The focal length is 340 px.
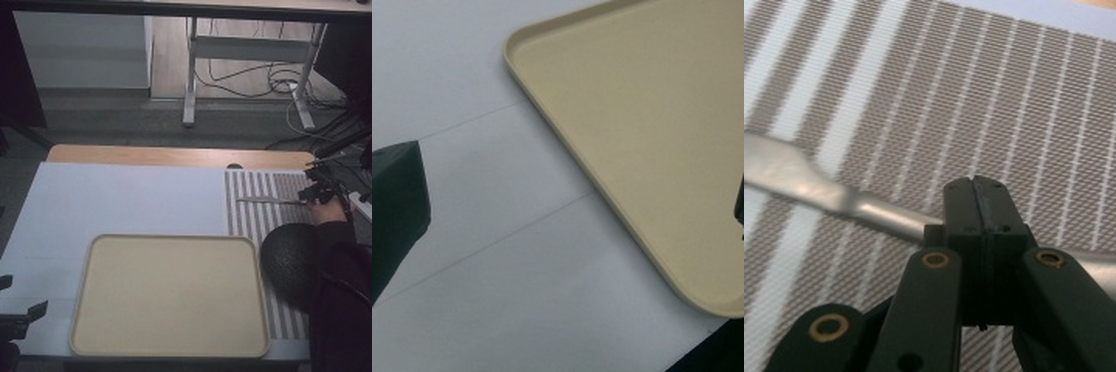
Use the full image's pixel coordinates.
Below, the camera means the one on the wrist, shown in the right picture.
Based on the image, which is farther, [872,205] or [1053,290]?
[872,205]

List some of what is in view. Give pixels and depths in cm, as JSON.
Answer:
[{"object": "silver table knife", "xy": [768, 166], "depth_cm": 13.4}]

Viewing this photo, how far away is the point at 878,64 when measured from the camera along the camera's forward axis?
14.8 cm

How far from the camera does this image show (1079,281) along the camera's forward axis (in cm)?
6.4

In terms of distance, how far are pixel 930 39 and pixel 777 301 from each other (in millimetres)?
124

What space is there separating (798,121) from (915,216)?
0.06 meters

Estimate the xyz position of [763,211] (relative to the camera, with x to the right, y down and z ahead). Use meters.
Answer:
(-0.064, 0.010, 0.131)

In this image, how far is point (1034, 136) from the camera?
5.41 inches

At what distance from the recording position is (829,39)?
15.2 centimetres

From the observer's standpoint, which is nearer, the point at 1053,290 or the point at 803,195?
the point at 1053,290

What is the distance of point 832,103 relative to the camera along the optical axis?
143 mm

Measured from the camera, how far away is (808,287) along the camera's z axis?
12.2 cm

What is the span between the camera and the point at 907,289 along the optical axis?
0.207 ft

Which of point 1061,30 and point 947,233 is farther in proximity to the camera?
point 1061,30

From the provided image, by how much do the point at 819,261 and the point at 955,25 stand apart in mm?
117

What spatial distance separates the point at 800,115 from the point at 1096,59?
131mm

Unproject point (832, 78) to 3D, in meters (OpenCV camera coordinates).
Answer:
(-0.042, -0.047, 0.146)

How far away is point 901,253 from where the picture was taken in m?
0.12
